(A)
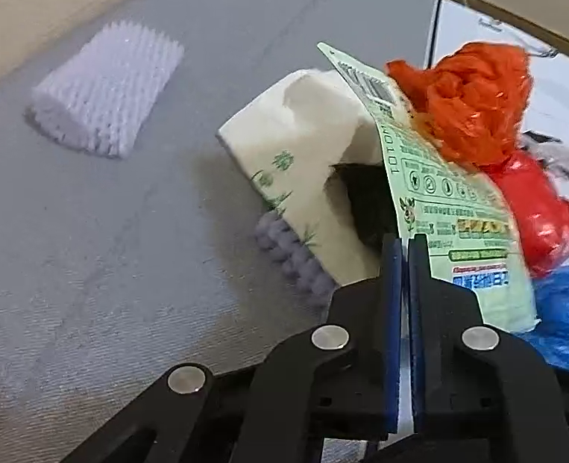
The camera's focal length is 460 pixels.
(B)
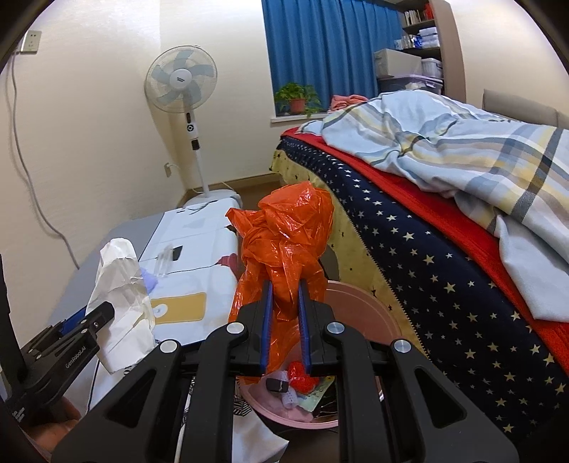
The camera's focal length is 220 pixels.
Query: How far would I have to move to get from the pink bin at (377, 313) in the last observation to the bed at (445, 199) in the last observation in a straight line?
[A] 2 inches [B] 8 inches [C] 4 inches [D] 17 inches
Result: [B]
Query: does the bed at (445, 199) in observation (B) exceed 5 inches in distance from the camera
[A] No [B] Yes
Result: [B]
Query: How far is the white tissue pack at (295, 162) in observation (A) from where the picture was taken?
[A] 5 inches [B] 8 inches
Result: [B]
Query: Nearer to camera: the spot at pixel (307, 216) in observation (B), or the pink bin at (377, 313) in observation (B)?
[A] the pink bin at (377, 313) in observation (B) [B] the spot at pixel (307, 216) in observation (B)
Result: [B]
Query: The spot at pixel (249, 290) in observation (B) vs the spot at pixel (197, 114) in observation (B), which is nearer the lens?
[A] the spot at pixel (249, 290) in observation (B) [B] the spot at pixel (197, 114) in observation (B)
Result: [A]
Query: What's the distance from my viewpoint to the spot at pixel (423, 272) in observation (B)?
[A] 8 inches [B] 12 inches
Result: [A]
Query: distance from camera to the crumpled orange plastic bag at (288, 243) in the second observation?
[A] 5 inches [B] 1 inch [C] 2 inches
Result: [A]
